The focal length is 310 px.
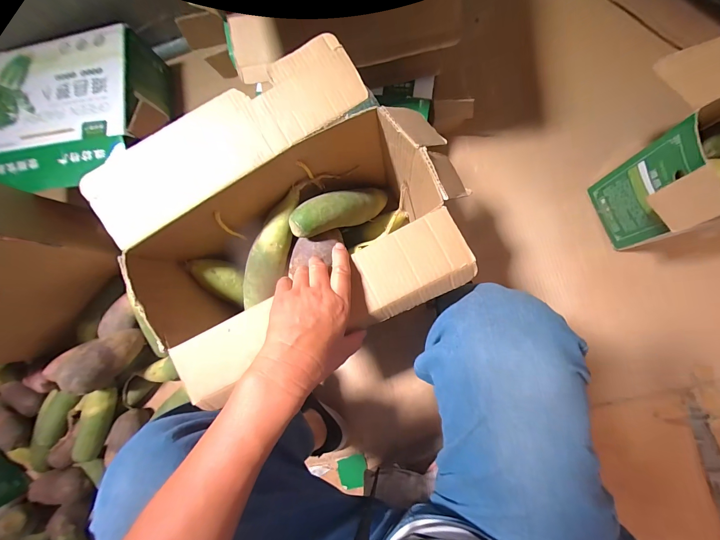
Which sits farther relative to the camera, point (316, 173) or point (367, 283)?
point (316, 173)

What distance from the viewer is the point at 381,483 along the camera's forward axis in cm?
55.0

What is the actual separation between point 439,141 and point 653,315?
0.600 metres

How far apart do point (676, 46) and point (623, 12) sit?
13.3cm

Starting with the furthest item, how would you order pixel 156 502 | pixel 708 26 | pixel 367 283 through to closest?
pixel 708 26
pixel 367 283
pixel 156 502

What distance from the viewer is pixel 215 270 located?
1.584 feet

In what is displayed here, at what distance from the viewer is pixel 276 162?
37.9 centimetres

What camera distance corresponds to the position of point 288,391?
0.244m

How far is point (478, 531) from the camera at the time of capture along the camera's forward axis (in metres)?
0.316

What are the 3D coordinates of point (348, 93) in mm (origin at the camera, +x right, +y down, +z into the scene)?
(-14, -202, 355)

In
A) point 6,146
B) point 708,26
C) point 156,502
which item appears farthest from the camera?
point 6,146

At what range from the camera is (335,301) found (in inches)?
11.54

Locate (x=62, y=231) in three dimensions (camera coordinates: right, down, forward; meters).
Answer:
(-0.715, -0.093, 0.745)

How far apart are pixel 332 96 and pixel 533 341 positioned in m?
0.324

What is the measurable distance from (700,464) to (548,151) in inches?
26.65

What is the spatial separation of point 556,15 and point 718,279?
0.653 meters

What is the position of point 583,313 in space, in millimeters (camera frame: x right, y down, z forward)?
(468, 91, 651)

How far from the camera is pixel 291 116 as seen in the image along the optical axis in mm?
361

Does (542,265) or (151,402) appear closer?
(542,265)

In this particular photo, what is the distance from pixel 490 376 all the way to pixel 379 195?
37.4 centimetres

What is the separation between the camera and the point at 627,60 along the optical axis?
0.658 m

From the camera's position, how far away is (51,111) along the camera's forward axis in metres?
0.690

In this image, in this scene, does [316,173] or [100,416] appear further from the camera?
[100,416]
